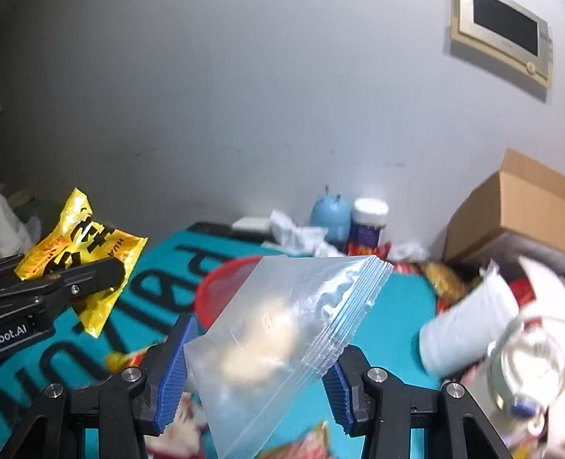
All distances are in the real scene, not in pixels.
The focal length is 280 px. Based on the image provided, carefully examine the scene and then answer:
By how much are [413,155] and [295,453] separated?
0.516 m

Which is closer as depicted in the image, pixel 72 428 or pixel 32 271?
pixel 72 428

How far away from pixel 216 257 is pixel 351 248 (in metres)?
0.266

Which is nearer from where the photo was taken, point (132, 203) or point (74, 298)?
point (74, 298)

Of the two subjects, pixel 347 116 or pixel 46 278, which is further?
pixel 347 116

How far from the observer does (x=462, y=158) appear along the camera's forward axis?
1.466ft

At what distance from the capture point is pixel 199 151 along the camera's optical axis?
64.5cm

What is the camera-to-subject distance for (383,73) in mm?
435

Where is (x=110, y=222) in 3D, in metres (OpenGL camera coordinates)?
(-0.657, 0.036, -0.911)

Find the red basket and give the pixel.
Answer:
(223, 297)

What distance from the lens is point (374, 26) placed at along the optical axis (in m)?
0.396

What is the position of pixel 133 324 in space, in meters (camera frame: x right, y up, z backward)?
(-0.233, -0.148, -0.369)

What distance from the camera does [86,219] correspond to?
14.1 cm

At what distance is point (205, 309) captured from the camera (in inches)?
13.49

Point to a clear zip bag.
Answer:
(283, 337)

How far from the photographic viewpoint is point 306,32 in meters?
0.444

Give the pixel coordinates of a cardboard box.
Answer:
[525,207]

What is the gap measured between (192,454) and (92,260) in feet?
0.575

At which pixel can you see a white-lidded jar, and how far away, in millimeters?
[368, 223], 511 millimeters

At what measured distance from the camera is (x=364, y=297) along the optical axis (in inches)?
3.60

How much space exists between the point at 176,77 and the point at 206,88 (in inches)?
3.80
